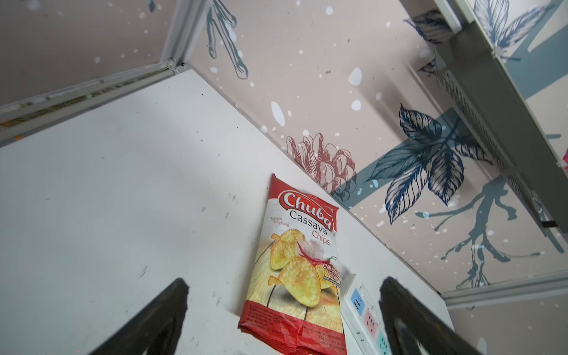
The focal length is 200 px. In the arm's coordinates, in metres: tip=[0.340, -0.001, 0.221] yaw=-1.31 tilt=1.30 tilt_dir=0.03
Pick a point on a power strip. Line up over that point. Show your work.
Power strip: at (365, 314)
Spot straight below the gripper: (154, 336)
Gap right in the image ≈ 0.358 m
Gap up in the image ≈ 0.050 m
Image right, in the arm's axes = (cos(yaw), sin(yaw)) = (cos(-1.31), sin(-1.31)) = (0.258, -0.966)
Image up, in the arm's axes = (-sin(yaw), cos(yaw)) = (0.966, 0.258)
Move = gap right × image right + gap up × image up = 0.358 × (0.258, -0.966) + 0.050 × (0.966, 0.258) = (0.141, -0.333) m
Target = tip + move = (0.340, -0.001) + (0.141, -0.333) = (0.481, -0.334) m
Distance to move = √(0.141² + (-0.333)²) = 0.362 m
Already lined up (within 0.02 m)? 0.362 ≥ 0.02, so no
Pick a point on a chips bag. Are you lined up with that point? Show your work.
Chips bag: at (295, 261)
Spot straight below the gripper: (154, 336)
Gap right in the image ≈ 0.161 m
Gap up in the image ≈ 0.097 m
Image right, in the arm's axes = (cos(yaw), sin(yaw)) = (cos(-1.31), sin(-1.31)) = (0.258, -0.966)
Image up, in the arm's axes = (-sin(yaw), cos(yaw)) = (0.966, 0.258)
Move = gap right × image right + gap up × image up = 0.161 × (0.258, -0.966) + 0.097 × (0.966, 0.258) = (0.135, -0.131) m
Target = tip + move = (0.340, -0.001) + (0.135, -0.131) = (0.475, -0.132) m
Distance to move = √(0.135² + (-0.131)²) = 0.188 m
Lined up (within 0.02 m)? 0.188 ≥ 0.02, so no
